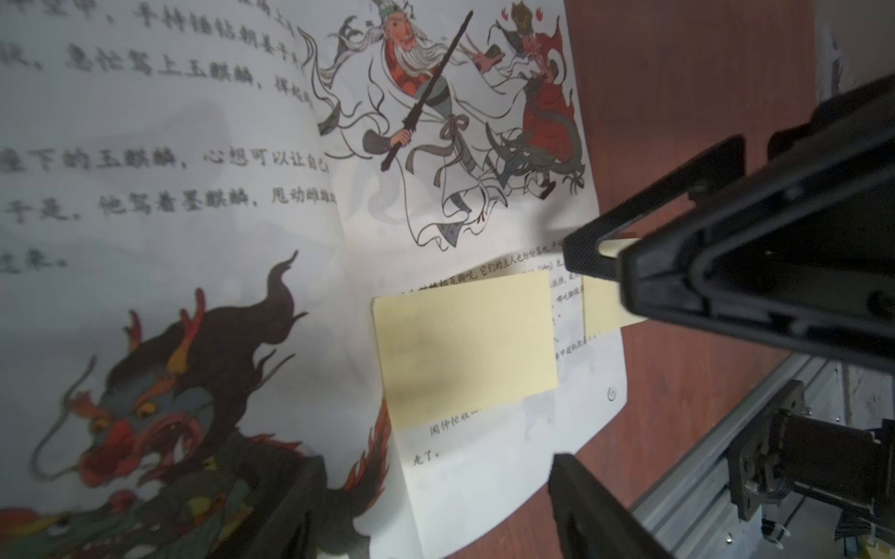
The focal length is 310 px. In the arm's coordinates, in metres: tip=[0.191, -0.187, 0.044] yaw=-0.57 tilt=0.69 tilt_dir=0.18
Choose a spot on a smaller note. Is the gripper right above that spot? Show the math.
Smaller note: at (600, 310)
Where the gripper would land: (397, 415)
Gap right in the image ≈ 0.131 m
Gap up in the image ≈ 0.033 m
Image right, in the arm's axes = (cos(yaw), sin(yaw)) = (cos(-0.57), sin(-0.57)) = (0.842, -0.540)
Image up, in the arm's axes = (-sin(yaw), cos(yaw)) = (0.540, 0.842)
Move = gap right · image right + gap up · image up = 0.131 · (0.842, -0.540) + 0.033 · (0.540, 0.842) = (0.128, -0.043) m
Target = tip + move = (0.191, -0.187) + (0.128, -0.043) = (0.319, -0.230) m
Distance to move = √(0.128² + (-0.043)²) = 0.135 m
Lined up (within 0.02 m)? 0.135 ≥ 0.02, so no
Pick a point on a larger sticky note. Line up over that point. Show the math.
Larger sticky note: at (465, 344)
Where the gripper would land: (397, 415)
Gap right in the image ≈ 0.030 m
Gap up in the image ≈ 0.025 m
Image right, in the arm's axes = (cos(yaw), sin(yaw)) = (cos(-0.57), sin(-0.57)) = (0.842, -0.540)
Image up, in the arm's axes = (-sin(yaw), cos(yaw)) = (0.540, 0.842)
Move = gap right · image right + gap up · image up = 0.030 · (0.842, -0.540) + 0.025 · (0.540, 0.842) = (0.039, 0.005) m
Target = tip + move = (0.191, -0.187) + (0.039, 0.005) = (0.230, -0.182) m
Distance to move = √(0.039² + 0.005²) = 0.039 m
Lined up before the move (within 0.02 m)? 0.039 ≥ 0.02, so no
